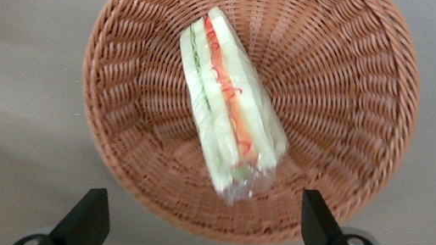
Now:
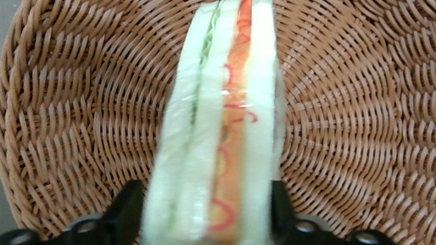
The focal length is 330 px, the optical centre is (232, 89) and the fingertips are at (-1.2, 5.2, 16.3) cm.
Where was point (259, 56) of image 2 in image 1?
[228, 53]
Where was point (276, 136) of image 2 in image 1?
[255, 96]
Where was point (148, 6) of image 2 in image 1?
[170, 16]
